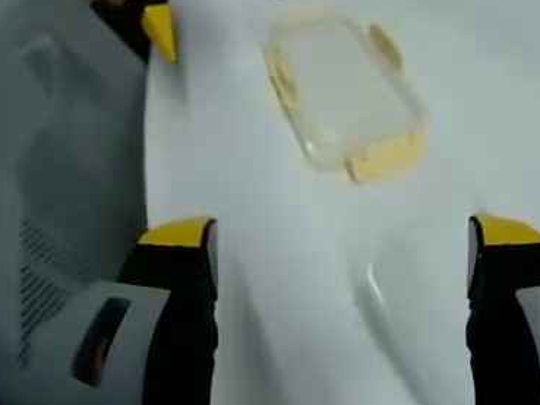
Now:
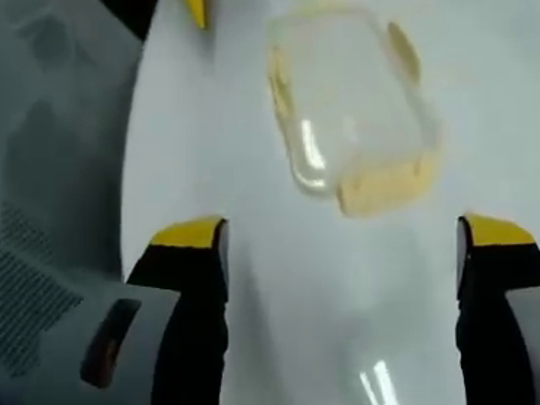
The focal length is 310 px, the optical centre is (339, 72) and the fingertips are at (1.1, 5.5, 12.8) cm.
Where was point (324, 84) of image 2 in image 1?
[319, 78]
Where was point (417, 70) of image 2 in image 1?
[399, 63]
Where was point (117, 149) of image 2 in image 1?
[136, 159]
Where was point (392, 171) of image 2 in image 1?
[390, 143]
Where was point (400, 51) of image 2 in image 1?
[382, 48]
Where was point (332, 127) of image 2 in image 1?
[332, 112]
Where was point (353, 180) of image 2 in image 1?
[360, 154]
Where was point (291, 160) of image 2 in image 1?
[300, 140]
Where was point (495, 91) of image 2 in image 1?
[469, 75]
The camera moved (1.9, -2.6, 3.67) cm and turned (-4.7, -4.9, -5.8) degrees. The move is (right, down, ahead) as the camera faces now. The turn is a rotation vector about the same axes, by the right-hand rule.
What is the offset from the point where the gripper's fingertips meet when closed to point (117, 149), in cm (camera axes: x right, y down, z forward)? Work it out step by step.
In image 1: (136, 159)
Lens distortion: too large to triangulate
Depth ≈ 20.2 cm
Right of the camera ≈ -18.3 cm
Down from the camera ≈ 6.4 cm
Offset = (right, down, depth) - fingertips = (-18.3, 6.4, 20.2) - (1.1, 5.5, 12.8) = (-19.4, 0.9, 7.4) cm
Is that point where the fingertips would close? no
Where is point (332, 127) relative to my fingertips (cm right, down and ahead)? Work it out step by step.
In image 1: (332, 112)
Lens distortion: small
With the camera's turn undone = (332, 112) rotated by (4.7, 4.9, 5.8) degrees = (356, 87)
Parallax in y = 87 - 127 = -40 px
Pixels from centre = 87 - 72 = 15 px
Depth = (focal length × move down - pixels from centre × move ahead) / parallax = (310 × (-2.6) - 15 × 3.67) / (-40) = (-806 - 55.05) / (-40) = -861.05 / (-40) = 21.5 cm
Right of the camera = (x - centre x) × depth / focal length = (332 - 339) × 21.5 / 310 = -0.5 cm
Down from the camera = (y - centre y) × depth / focal length = (127 - 72) × 21.5 / 310 = 3.8 cm
Offset = (right, down, depth) - fingertips = (-0.5, 3.8, 21.5) - (1.1, 5.5, 12.8) = (-1.6, -1.7, 8.7) cm
Is that point where the fingertips would close? no
